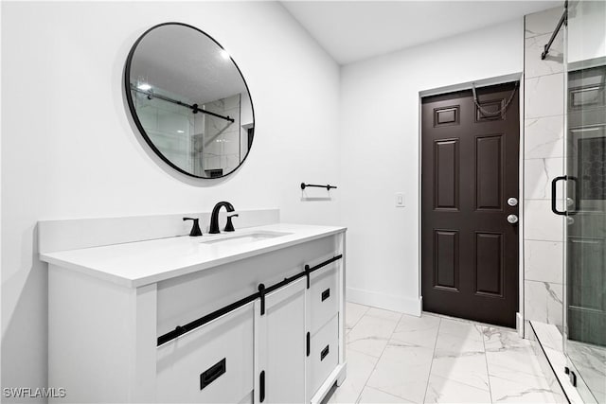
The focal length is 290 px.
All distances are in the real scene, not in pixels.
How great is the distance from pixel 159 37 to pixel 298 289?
1221 mm

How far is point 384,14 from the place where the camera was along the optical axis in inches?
81.1

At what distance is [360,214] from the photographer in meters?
2.73

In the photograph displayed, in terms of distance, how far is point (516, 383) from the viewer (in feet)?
5.08

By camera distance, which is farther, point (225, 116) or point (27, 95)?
point (225, 116)

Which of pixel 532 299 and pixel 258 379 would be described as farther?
pixel 532 299

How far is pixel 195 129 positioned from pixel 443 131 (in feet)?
6.70

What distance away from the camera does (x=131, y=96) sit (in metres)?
1.10

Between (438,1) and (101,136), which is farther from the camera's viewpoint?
(438,1)

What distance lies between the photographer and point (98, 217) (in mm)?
1016

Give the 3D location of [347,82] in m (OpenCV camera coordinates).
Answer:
(0.44, -1.17, 2.80)

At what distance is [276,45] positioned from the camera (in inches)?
76.2

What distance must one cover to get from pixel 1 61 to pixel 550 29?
297 centimetres

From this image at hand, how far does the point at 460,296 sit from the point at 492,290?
0.79 ft

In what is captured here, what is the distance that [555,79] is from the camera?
6.52 feet

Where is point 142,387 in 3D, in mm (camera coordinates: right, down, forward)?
(-347, 402, 620)

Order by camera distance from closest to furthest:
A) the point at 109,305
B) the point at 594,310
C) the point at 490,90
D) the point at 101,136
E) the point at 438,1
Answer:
the point at 109,305
the point at 101,136
the point at 594,310
the point at 438,1
the point at 490,90

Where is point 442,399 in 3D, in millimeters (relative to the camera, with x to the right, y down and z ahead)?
(696, 986, 1427)

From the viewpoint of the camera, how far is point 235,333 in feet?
2.92

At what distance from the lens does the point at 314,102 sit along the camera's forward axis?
2.41 m

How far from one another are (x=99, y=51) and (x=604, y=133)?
200cm

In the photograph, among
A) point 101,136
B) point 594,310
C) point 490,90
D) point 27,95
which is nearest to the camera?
point 27,95

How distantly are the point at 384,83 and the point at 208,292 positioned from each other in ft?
8.05
